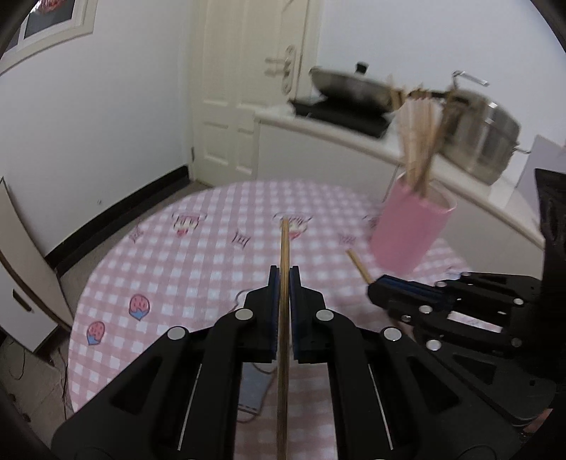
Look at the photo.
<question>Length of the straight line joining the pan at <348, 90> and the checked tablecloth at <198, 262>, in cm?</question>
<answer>54.4 cm</answer>
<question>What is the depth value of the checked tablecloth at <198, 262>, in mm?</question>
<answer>238 mm</answer>
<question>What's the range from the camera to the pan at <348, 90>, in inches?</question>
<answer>19.6 in</answer>
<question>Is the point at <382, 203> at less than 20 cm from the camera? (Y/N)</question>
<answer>N</answer>
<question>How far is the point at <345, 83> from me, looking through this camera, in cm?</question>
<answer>48.5 cm</answer>
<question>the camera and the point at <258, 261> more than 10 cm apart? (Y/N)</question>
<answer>Y</answer>
